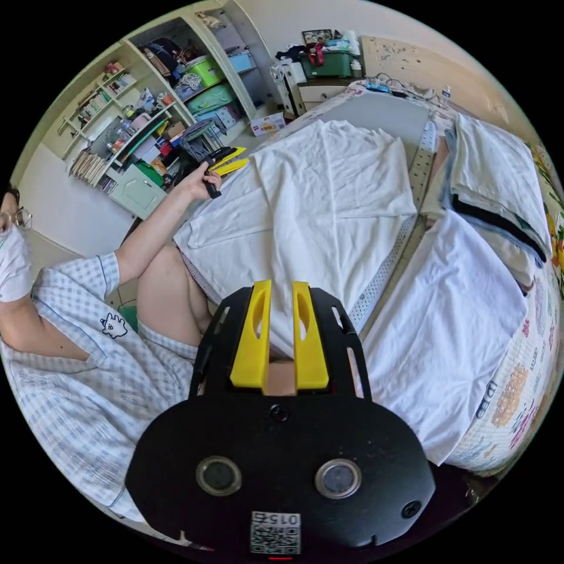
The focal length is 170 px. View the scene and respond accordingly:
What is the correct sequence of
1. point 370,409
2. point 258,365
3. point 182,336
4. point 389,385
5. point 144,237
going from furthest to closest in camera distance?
point 182,336
point 144,237
point 389,385
point 258,365
point 370,409

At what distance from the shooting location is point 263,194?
441 millimetres

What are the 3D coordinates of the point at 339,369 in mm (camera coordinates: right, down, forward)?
(24, 34, 65)

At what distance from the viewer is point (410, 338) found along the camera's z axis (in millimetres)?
240

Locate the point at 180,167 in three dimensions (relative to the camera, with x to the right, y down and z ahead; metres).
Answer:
(-1.601, -1.893, 1.868)

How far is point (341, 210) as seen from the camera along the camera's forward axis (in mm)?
354

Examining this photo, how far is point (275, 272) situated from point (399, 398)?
0.348 m

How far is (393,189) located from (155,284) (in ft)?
2.331

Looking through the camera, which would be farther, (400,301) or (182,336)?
(182,336)

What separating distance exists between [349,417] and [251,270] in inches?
14.34

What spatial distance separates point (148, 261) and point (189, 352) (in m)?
0.314

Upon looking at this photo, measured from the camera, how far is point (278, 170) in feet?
1.516

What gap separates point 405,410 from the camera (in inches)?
7.95

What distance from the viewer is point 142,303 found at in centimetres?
40.6

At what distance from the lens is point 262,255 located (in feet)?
1.258

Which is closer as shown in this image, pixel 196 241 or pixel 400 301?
pixel 400 301

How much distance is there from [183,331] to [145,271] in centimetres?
22.6

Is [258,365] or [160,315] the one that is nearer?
[258,365]

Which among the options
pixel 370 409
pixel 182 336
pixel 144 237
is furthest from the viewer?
pixel 182 336

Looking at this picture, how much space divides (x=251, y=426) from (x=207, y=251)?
0.476 m

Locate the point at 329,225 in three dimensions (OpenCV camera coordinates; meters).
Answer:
(0.101, -0.147, 0.354)

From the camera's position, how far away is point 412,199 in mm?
291

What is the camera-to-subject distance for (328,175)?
0.399m
